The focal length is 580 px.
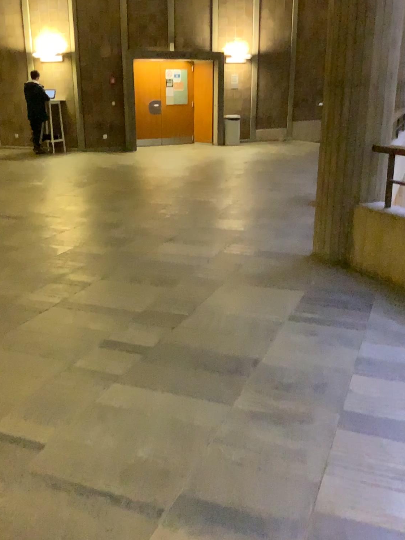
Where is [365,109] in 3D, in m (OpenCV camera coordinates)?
(1.19, -1.17, 4.27)

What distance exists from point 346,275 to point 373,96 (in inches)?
52.3

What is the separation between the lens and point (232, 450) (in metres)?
2.26

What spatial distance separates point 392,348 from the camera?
3.18m

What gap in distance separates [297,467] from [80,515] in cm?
81

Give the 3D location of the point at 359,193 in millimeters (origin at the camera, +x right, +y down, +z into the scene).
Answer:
(1196, -580, 4440)

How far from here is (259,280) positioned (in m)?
4.27

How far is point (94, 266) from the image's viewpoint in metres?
4.53

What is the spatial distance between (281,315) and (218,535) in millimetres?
1935

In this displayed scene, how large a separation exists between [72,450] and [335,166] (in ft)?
10.7

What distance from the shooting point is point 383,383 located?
9.15 feet

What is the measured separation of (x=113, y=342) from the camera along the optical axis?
321 cm

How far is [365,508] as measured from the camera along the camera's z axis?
1.95 m

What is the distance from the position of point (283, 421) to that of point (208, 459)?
427 millimetres

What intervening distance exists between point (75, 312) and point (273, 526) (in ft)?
6.96

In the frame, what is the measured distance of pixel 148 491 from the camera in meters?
2.01

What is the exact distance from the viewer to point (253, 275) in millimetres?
4382

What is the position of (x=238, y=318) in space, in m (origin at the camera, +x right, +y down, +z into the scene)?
(0.22, 0.30, 3.56)
